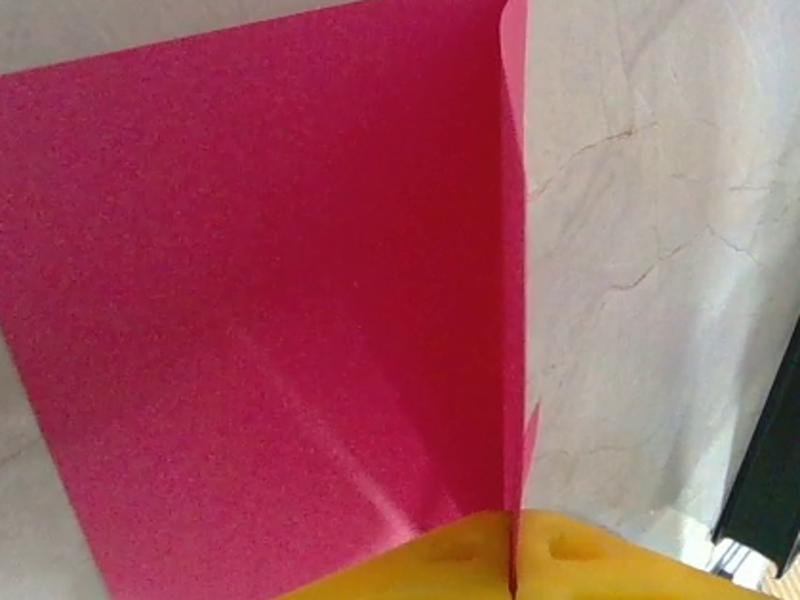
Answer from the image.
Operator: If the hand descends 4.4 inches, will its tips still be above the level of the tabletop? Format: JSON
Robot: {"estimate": false}
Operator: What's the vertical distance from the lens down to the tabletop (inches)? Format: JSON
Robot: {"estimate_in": 3.3}
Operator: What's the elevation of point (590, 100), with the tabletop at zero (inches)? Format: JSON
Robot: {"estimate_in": 0.0}
